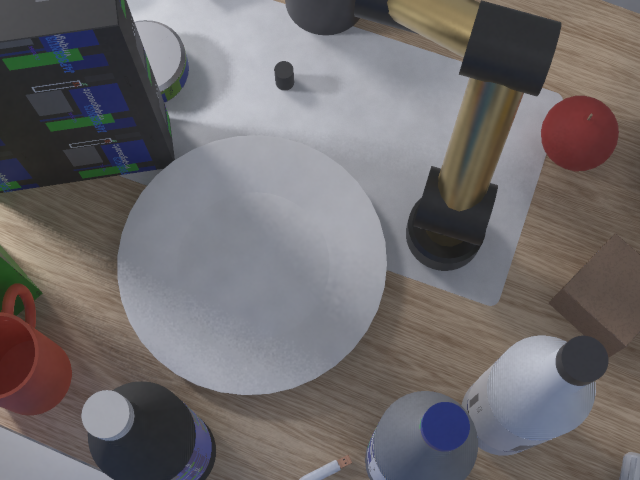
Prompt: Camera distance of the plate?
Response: 942 mm, roughly.

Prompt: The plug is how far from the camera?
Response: It's 878 mm away.

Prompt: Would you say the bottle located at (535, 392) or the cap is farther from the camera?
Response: The cap sits farther back.

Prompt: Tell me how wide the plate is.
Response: roughly 257 mm

